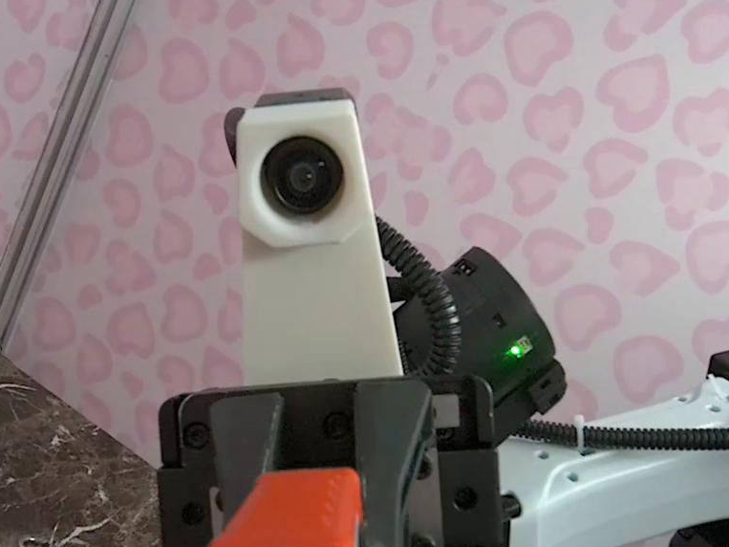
### Please report the distance between the lens and the spot at <596, 462>. (in mm)
Around 316 mm.

### Seen from the camera, which is farther off, the spot at <207, 59> or the spot at <279, 251>?
The spot at <207, 59>.

### Along the viewing direction, how far away is the spot at <514, 291>? (in mm)
Around 270 mm.

### What's the camera's distance to the spot at <372, 10>? (in mm)
Around 774 mm.

### For the log: distance between the spot at <596, 462> and the spot at <710, 440>? (in mm)
Around 59 mm.

### What distance is the spot at <203, 4> from the camera at? (in mm)
Around 803 mm.

### Next, the distance between the spot at <372, 10> and the spot at <279, 251>. (in mm)
Around 655 mm.

